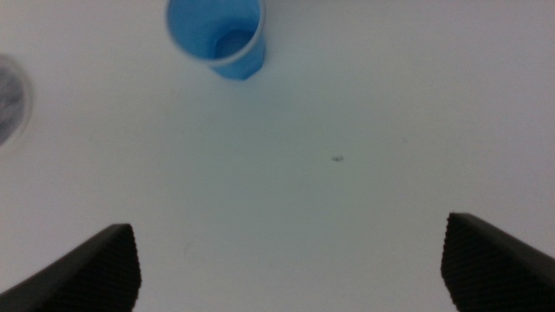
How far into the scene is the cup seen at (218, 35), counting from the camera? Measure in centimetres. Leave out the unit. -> 33.4
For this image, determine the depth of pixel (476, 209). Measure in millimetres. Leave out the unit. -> 307
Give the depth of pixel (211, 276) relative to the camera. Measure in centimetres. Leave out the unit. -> 32.7
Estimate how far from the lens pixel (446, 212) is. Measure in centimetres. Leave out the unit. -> 30.9
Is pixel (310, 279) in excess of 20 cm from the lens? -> Yep.
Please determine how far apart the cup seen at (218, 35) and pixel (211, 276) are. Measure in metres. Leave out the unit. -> 0.202
